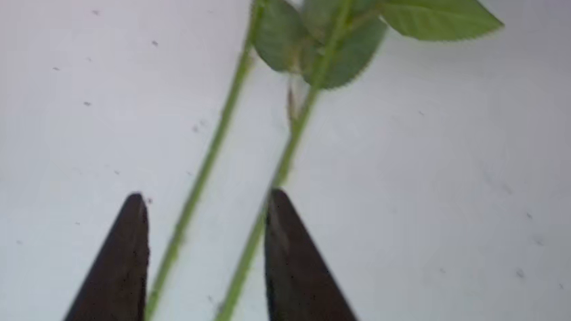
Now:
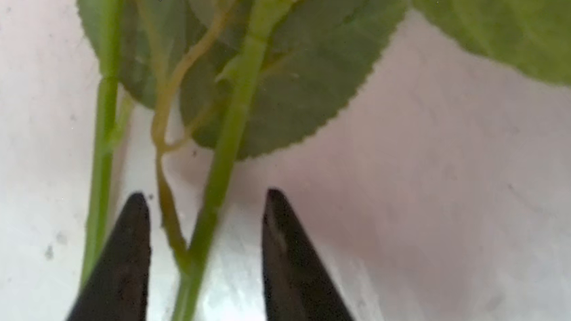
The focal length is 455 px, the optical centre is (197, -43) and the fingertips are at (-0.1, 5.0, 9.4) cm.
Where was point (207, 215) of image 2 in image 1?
[305, 108]
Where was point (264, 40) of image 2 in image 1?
[336, 42]
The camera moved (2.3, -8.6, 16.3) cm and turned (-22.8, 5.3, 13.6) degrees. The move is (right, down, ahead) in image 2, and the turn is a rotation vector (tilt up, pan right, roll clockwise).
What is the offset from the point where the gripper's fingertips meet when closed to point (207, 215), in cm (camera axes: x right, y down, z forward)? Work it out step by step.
Match in image 1: (305, 108)
Lens distortion: small
Without the rotation = (305, 108) rotated by (22.8, -5.3, -13.6) degrees = (268, -101)
Parallax in y = -101 - 215 = -316 px
Pixels from centre = -101 - (-43) = -58 px
Depth = (focal length * move down - pixels from centre * move ahead) / parallax = (455 * (-8.6) - (-58) * 16.3) / (-316) = (-3913 - (-945.4)) / (-316) = -2967.6 / (-316) = 9.4 cm
Right of the camera: about 0.2 cm
Down from the camera: about 5.0 cm
Offset = (right, down, depth) - fingertips = (0.2, 5.0, 9.4) - (-0.1, 5.0, 9.4) = (0.3, 0.0, 0.0) cm
Is that point where the fingertips would close? yes
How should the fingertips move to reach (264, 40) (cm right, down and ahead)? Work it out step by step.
Match in image 1: (336, 42)
Lens distortion: small
Without the rotation = (336, 42) rotated by (22.8, -5.3, -13.6) degrees = (287, -170)
Parallax in y = -170 - 40 = -210 px
Pixels from centre = -170 - (-43) = -127 px
Depth = (focal length * move down - pixels from centre * move ahead) / parallax = (455 * (-8.6) - (-127) * 16.3) / (-210) = (-3913 - (-2070.1)) / (-210) = -1842.9 / (-210) = 8.8 cm
Right of the camera = (x - centre x) * depth / focal length = (264 - 197) * 8.8 / 455 = 1.3 cm
Down from the camera = (y - centre y) * depth / focal length = (40 - (-43)) * 8.8 / 455 = 1.6 cm
Offset = (right, down, depth) - fingertips = (1.3, 1.6, 8.8) - (-0.1, 5.0, 9.4) = (1.4, -3.4, -0.6) cm
Is that point where the fingertips would close? no
